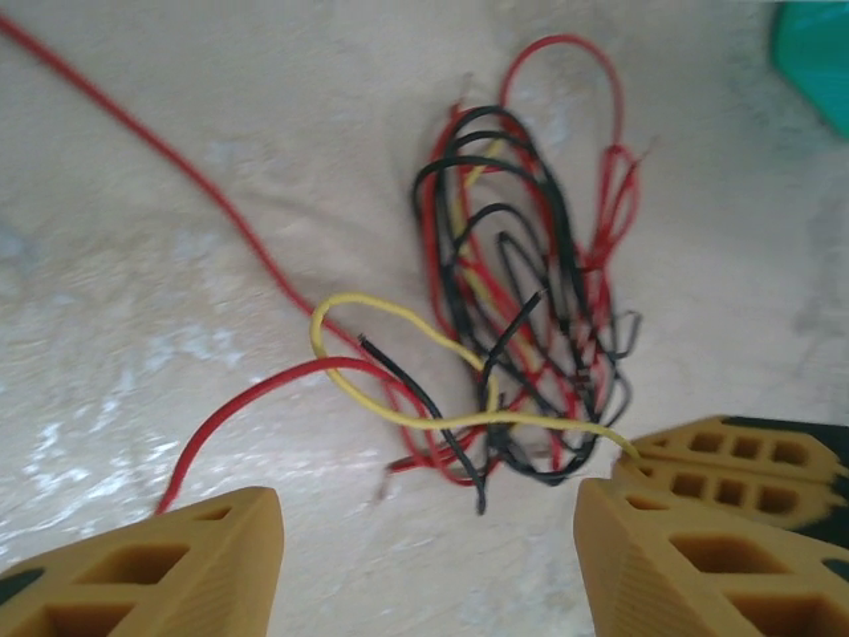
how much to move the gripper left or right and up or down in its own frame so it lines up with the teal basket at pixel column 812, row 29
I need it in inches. 9.6in right, then 3.6in up
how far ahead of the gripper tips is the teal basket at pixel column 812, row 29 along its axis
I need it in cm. 30.2cm
